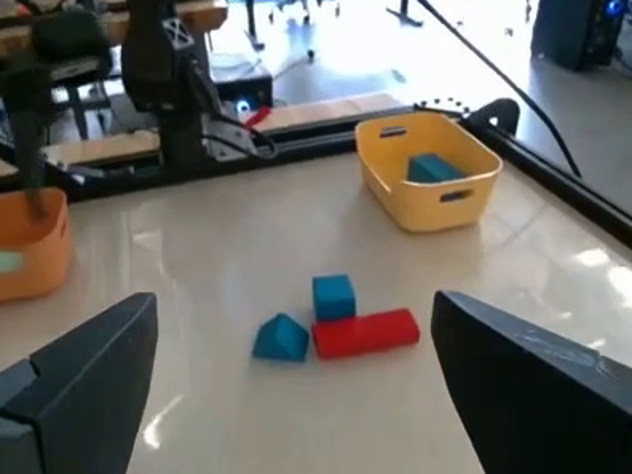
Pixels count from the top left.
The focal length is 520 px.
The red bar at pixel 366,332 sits 39 centimetres from the camera.
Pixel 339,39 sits 391 centimetres from the camera.
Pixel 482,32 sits 396 centimetres from the camera.
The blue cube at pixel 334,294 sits 40 centimetres from the camera.
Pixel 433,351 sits 39 centimetres from the camera.
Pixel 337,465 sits 31 centimetres from the camera.
